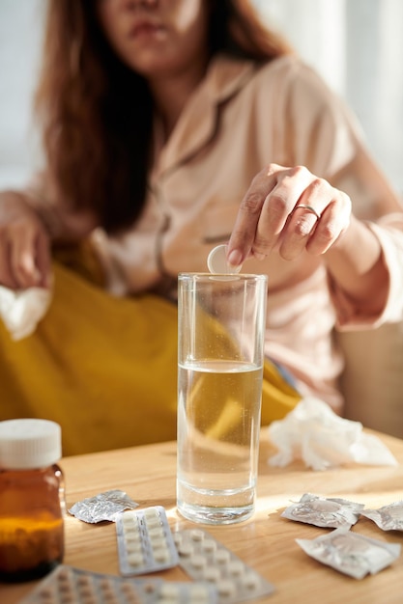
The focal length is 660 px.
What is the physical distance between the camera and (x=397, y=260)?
2.98 ft

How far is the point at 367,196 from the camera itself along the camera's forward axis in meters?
1.02

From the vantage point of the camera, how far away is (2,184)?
77.3 inches

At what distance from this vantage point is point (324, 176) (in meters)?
1.06

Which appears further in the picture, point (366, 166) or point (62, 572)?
point (366, 166)

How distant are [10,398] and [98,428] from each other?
16cm

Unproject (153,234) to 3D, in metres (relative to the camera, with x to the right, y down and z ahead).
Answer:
(-0.10, -0.13, 1.31)

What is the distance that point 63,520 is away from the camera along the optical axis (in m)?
0.47

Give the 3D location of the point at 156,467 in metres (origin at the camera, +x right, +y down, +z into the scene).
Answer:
(-0.05, 0.18, 0.72)

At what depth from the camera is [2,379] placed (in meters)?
1.04

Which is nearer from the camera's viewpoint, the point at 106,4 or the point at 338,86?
the point at 106,4

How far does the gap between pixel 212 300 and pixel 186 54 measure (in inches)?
34.0

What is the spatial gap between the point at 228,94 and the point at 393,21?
0.49 m

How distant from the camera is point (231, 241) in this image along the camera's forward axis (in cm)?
59

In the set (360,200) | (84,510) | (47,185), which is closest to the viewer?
(84,510)

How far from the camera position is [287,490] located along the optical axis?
2.12 ft

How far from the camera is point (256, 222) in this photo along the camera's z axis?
611 mm

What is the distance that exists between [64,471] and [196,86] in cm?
92

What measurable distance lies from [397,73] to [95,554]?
4.14 ft

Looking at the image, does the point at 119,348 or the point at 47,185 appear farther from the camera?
the point at 47,185

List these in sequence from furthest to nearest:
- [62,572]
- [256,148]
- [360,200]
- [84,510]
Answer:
[256,148]
[360,200]
[84,510]
[62,572]

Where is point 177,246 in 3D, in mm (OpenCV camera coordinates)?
(-45, -103, 1228)

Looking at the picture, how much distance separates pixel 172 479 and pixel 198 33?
2.98 ft
